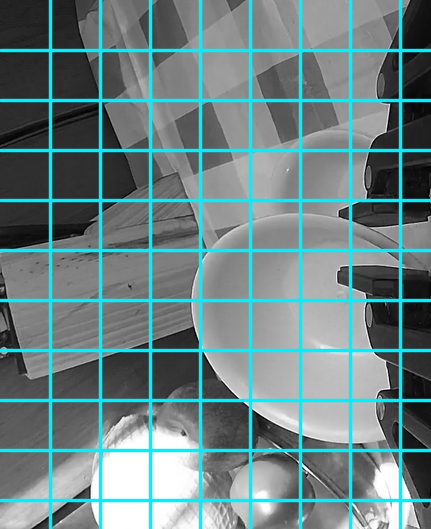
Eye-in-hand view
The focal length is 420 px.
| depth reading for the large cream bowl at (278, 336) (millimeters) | 183 |
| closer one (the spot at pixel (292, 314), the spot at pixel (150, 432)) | spot at pixel (292, 314) |
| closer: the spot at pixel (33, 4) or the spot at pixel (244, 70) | spot at pixel (244, 70) |
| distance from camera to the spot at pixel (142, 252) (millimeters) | 396 |
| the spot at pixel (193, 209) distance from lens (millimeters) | 425 |
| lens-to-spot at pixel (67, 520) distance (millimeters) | 411 |
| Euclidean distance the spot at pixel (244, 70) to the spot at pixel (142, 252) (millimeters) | 189 |
